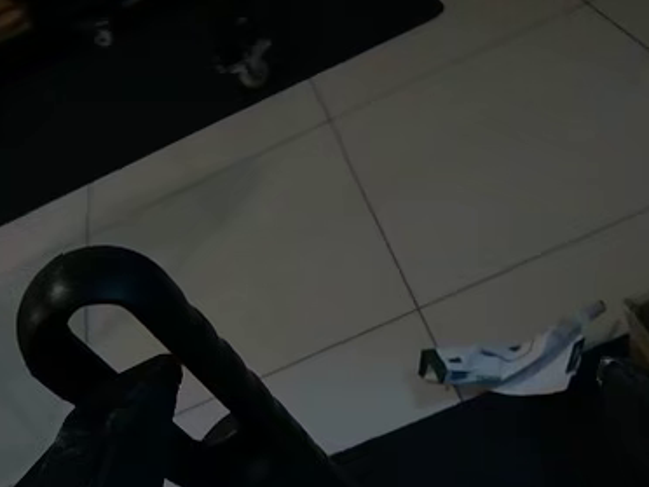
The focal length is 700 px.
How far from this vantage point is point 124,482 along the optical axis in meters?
0.079

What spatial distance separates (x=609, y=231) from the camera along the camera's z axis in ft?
3.187

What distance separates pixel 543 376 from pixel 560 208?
0.308m

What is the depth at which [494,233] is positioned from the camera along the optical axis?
41.26 inches

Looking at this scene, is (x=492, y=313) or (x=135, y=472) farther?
(x=492, y=313)

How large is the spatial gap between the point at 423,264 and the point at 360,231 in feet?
0.478

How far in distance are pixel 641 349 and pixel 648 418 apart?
62.7cm

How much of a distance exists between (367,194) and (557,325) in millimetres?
471

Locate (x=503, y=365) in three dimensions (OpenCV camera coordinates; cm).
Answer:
(22.1, 15.0, 85.0)

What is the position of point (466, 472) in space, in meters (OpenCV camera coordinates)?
(0.166, 0.267, 0.798)

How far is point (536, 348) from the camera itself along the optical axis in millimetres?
842

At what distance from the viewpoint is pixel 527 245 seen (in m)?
1.009

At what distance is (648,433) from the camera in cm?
8.9

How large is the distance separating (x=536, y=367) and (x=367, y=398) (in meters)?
0.227

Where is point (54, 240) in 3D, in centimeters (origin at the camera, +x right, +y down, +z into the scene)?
(-57.5, -0.7, 151.2)

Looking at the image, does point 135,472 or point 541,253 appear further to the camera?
point 541,253

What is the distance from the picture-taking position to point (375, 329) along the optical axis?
1.005 m

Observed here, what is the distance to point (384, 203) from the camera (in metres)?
1.187

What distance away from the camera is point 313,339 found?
1.036 meters

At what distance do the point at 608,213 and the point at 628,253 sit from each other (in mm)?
84
